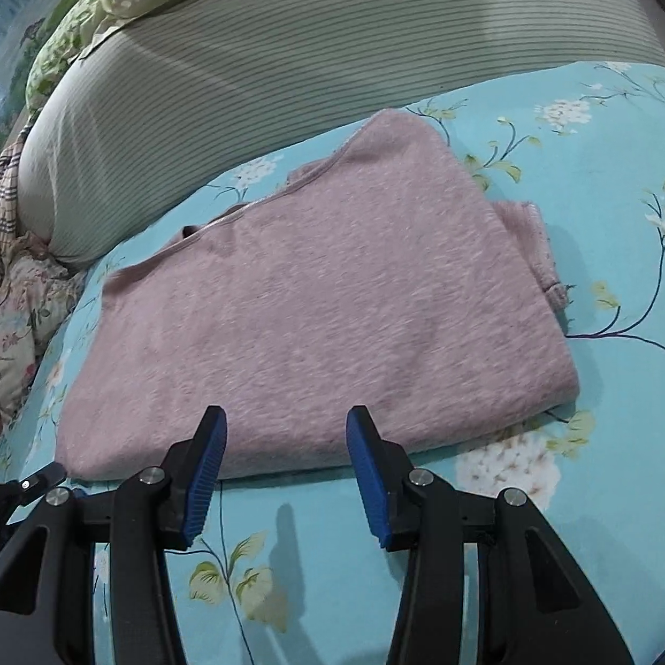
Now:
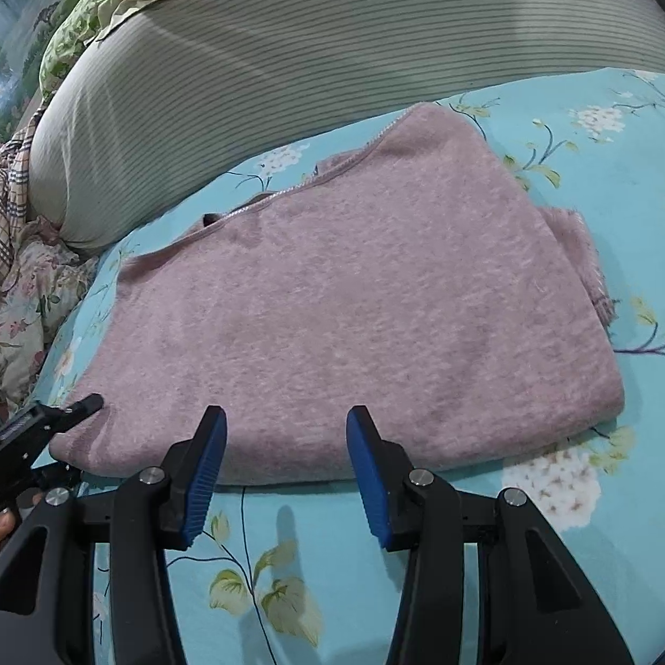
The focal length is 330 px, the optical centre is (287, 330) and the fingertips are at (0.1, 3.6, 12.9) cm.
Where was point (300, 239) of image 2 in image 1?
[270, 246]
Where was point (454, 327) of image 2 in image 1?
[403, 321]
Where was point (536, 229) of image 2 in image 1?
[486, 223]
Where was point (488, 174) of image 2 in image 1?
[444, 174]
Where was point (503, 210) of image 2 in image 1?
[456, 207]
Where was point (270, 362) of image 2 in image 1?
[237, 362]
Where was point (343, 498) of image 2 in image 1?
[306, 488]
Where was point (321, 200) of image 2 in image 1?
[291, 208]
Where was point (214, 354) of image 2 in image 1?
[188, 357]
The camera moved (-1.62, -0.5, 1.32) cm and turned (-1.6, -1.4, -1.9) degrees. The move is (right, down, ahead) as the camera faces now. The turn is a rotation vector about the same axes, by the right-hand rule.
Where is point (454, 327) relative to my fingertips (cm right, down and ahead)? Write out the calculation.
Same point in image 1: (403, 321)
Lens distortion: too large to triangulate
Estimated depth ≈ 14.0 cm
Right of the camera ≈ 7.8 cm
Down from the camera ≈ -0.2 cm
From the fingertips = (right, down, depth) − fingertips = (7.8, -0.2, 14.0) − (0.1, 3.6, 12.9) = (7.7, -3.8, 1.1) cm
Between the fingers? no
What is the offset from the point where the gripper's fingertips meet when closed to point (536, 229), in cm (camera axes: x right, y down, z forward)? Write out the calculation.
Same point in image 1: (486, 223)
Lens distortion: too large to triangulate
Estimated depth ≈ 13.2 cm
Right of the camera ≈ 13.3 cm
Down from the camera ≈ -5.4 cm
From the fingertips = (right, down, depth) − fingertips = (13.3, -5.4, 13.2) − (0.1, 3.6, 12.9) = (13.2, -9.0, 0.3) cm
Between the fingers? no
